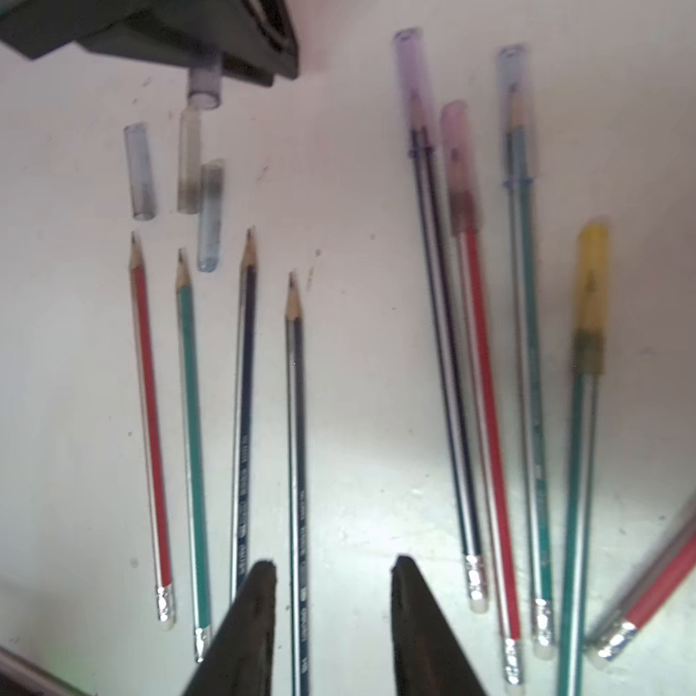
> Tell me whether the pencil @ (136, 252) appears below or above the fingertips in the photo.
Above.
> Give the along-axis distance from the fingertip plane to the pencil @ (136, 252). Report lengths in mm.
172mm.
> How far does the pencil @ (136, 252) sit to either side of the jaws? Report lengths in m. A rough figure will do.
Left by 0.11m.
